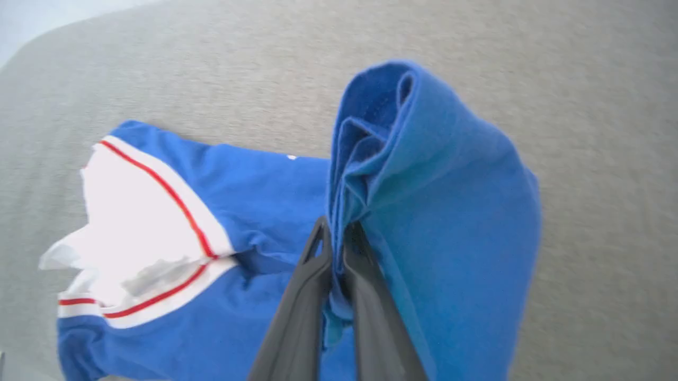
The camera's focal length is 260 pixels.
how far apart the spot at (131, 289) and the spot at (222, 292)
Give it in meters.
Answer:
About 0.067 meters, straight-line.
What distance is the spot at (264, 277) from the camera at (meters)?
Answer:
0.166 meters from the camera.
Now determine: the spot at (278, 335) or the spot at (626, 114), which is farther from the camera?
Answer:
That's the spot at (626, 114).
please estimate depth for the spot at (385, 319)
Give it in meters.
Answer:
That's 0.060 meters.
